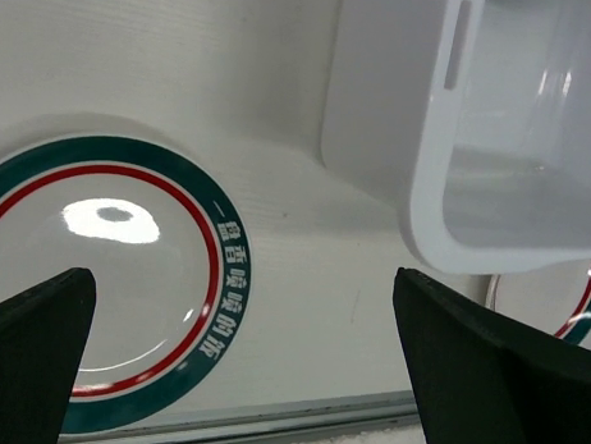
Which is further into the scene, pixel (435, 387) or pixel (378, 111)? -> pixel (378, 111)
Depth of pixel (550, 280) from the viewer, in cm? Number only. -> 55
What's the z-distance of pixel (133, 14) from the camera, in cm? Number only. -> 28
